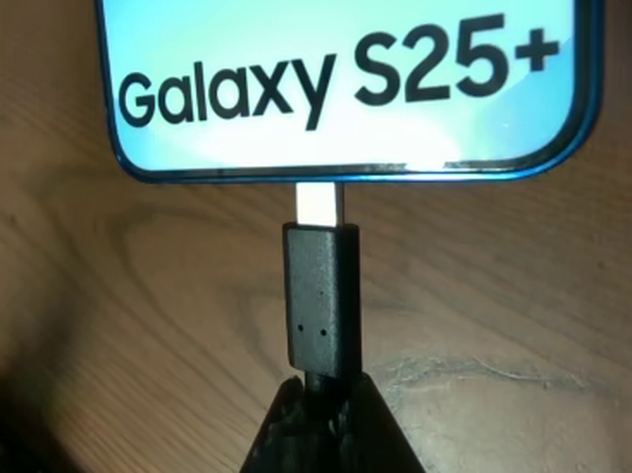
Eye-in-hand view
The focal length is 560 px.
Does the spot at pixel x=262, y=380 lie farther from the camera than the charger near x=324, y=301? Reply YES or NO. YES
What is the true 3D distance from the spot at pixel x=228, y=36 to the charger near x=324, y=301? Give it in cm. 4.2 centimetres
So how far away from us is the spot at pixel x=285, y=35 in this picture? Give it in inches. 2.9 inches
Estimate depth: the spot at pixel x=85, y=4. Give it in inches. 15.9 inches
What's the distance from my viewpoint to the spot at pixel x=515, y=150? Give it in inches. 2.6 inches
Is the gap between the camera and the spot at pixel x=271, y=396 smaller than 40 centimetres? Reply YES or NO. YES
